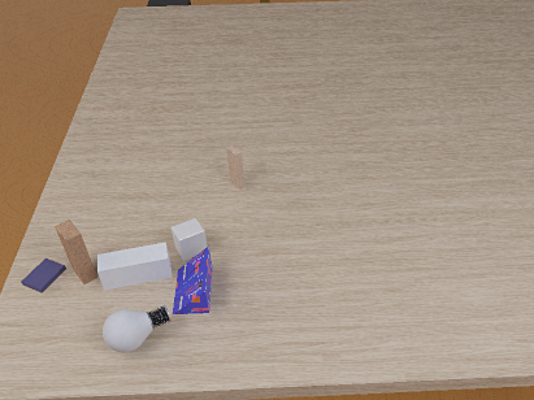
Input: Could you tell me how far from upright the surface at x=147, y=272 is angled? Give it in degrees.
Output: 0
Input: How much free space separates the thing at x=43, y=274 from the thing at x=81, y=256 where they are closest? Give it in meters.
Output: 0.01
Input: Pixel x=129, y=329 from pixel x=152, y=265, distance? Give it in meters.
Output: 0.12
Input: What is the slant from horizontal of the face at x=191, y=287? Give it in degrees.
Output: 43
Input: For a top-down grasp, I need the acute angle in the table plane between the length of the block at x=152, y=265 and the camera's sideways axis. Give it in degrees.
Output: 12
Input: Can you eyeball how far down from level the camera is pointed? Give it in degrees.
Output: 41
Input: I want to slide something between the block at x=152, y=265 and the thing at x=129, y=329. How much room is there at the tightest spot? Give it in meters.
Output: 0.07
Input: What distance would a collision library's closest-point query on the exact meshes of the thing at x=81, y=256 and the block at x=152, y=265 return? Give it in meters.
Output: 0.01
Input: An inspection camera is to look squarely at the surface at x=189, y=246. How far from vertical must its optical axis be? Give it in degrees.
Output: 90
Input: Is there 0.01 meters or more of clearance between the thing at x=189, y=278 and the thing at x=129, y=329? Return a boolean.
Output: true
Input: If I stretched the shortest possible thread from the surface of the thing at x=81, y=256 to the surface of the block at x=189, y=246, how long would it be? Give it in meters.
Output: 0.12
